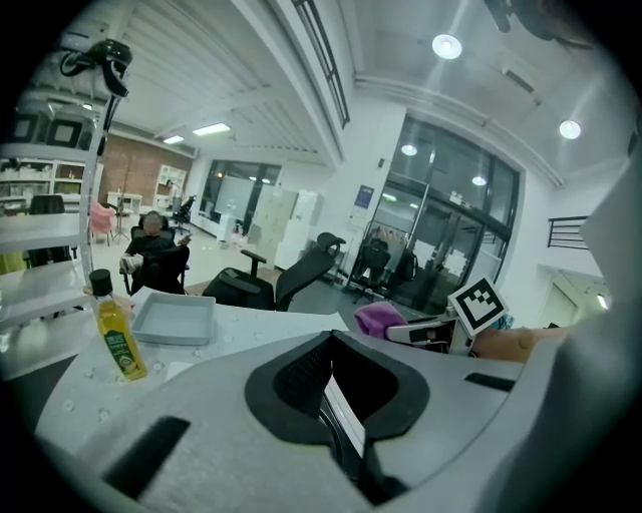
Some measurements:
Less than 2 meters from the camera: is that where the spot at (x=395, y=215) is? True or false?
false
Measure how far the spot at (x=222, y=180) and the cloth at (x=379, y=319) are from each other. (Unit: m) Reply in plain English.
The vector from the spot at (x=222, y=180) to the cloth at (x=379, y=319) has a length of 5.80 meters.
For this image, is the camera closer to the cloth at (x=379, y=319) or not, when compared with the spot at (x=266, y=215)? True or false?
true
Range to the spot at (x=455, y=234) (m)? Reply in plain English.
As far as I can tell, the spot at (x=455, y=234) is 2.81 meters from the camera.
